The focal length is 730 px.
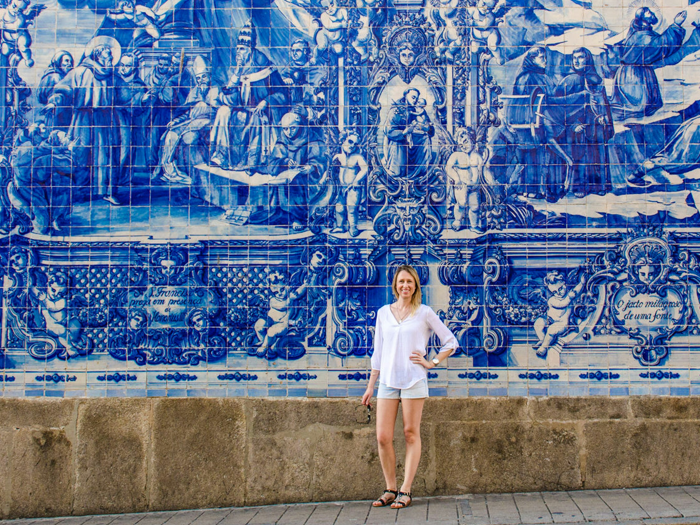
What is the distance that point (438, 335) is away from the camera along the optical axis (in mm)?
5473

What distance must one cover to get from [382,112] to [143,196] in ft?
6.85

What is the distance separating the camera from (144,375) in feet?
20.0

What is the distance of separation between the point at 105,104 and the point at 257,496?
3.43 m

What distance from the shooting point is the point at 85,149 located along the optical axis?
20.5ft

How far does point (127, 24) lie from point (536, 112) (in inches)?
137

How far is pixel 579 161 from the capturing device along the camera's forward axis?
231 inches

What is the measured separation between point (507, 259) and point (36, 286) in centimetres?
384

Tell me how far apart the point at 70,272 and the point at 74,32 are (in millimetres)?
2007

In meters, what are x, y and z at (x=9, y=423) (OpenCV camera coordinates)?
(-2.69, 1.27, 6.11)

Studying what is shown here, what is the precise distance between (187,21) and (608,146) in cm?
365

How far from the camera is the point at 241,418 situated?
598cm

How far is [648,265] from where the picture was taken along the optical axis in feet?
19.1

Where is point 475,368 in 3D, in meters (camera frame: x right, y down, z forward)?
(1.01, 0.85, 5.87)

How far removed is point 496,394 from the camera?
584 centimetres

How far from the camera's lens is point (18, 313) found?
623 cm

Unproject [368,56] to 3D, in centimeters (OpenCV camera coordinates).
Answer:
(15, -171, 607)

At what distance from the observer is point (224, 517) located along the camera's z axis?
18.6 feet
